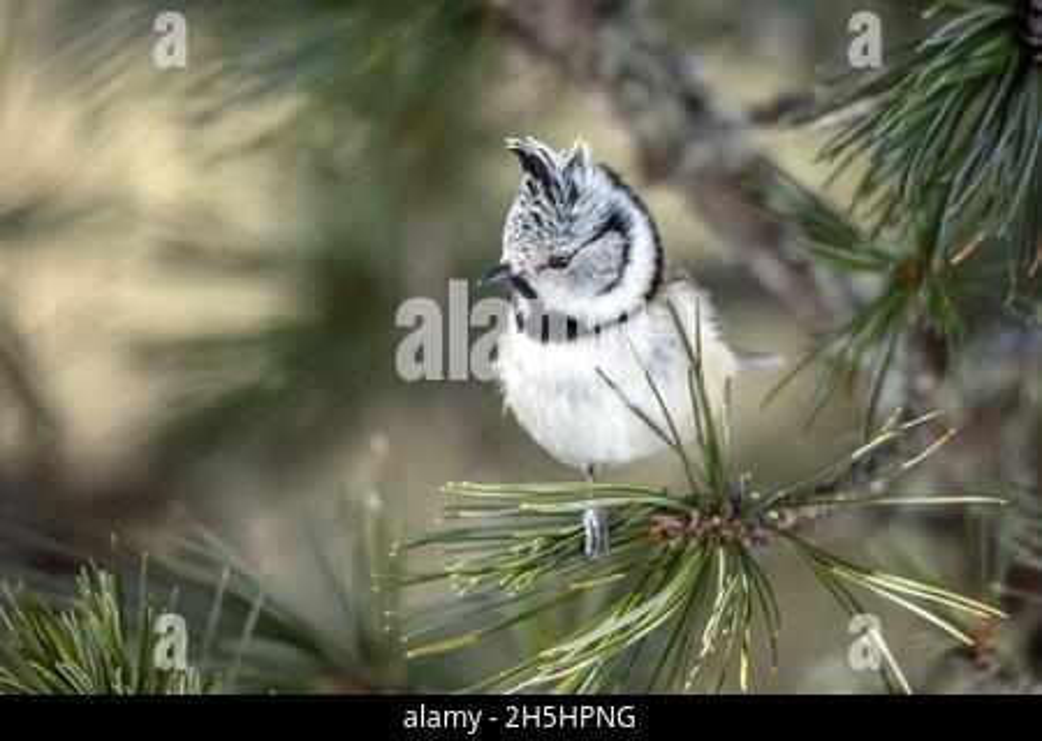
Measured across, the bird comes to 5.1 centimeters.
The depth of the bird is 60.3 centimeters.
